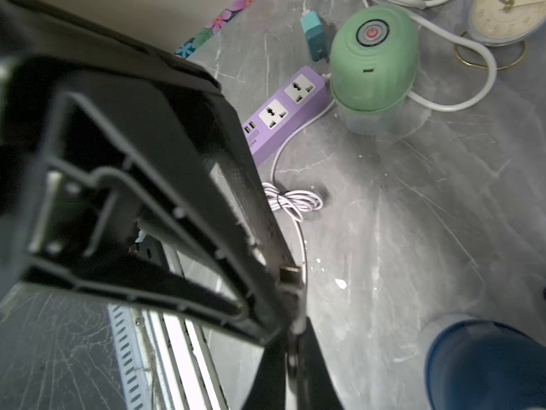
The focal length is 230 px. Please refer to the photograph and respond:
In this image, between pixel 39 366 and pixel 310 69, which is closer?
pixel 310 69

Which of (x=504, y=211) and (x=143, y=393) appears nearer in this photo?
(x=504, y=211)

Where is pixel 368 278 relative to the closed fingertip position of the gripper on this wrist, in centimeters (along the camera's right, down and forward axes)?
(10.5, 3.1, 16.5)

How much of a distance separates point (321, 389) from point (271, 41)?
464 millimetres

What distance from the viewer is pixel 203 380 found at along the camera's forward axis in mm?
303

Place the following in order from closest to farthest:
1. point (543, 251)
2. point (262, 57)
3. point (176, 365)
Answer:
point (543, 251) < point (176, 365) < point (262, 57)

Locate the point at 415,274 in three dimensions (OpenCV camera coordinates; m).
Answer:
(0.158, 0.071, 0.245)

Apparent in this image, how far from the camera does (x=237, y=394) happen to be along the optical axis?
285 millimetres

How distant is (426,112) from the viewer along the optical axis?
0.917 feet

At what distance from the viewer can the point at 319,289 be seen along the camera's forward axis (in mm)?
278

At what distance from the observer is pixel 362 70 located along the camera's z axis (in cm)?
20.5

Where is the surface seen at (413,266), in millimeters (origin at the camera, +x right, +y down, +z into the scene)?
(157, 63, 248)

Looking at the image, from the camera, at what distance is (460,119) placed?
0.263 m

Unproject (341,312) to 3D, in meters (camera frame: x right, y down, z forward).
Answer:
(0.080, 0.115, 0.264)

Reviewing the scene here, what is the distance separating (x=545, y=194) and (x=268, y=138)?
1.020ft

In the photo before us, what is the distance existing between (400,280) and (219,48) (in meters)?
0.480

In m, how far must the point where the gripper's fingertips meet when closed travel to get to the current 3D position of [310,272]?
0.197

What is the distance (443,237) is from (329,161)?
0.157 meters

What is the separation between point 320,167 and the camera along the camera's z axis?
0.314 m

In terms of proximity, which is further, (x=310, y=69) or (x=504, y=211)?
(x=310, y=69)

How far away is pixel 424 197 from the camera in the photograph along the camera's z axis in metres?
0.259

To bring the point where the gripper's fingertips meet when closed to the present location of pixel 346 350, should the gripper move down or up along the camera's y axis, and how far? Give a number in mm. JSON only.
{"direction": "down", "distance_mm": 101}

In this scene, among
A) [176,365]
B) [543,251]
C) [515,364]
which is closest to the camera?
[515,364]

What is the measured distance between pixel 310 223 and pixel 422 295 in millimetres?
143

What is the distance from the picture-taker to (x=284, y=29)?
39.8cm

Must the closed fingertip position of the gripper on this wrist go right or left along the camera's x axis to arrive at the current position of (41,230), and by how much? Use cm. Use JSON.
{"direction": "left", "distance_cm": 5.8}

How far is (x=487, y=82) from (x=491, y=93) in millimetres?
23
